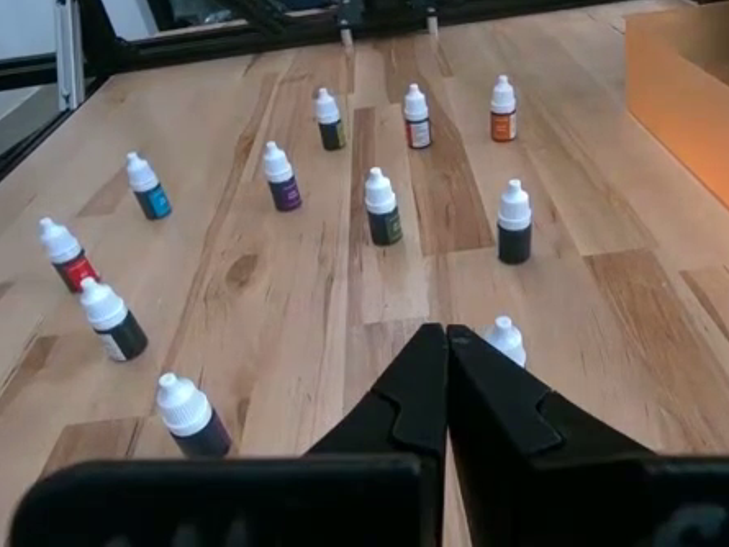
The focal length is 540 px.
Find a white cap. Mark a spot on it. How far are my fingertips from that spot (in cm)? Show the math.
Where the fingertips would meet: at (443, 345), depth ~ 10.9 cm
White cap: at (184, 406), depth ~ 20.2 cm
Forward = object depth - fingertip depth = 20.2 - 10.9 = 9.3 cm
Right of the fingertips ~ -8.9 cm
Down from the fingertips ~ 3.9 cm
Total distance = sqrt(forward**2 + right**2 + down**2) = sqrt(9.3**2 + (-8.9)**2 + 3.9**2) = 13.5 cm
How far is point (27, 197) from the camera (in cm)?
44.4
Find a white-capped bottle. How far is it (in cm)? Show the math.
Location: (115, 325)
Edges: (88, 278), (133, 356)
Size in pixels = sqrt((133 - 88)**2 + (356 - 278)**2) = 90 px
Physical size ~ 4.6 cm
Depth = focal length * physical size / size in pixels = 540 * 4.6 / 90 = 27.6 cm
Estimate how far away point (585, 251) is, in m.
0.298
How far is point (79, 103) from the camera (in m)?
0.608
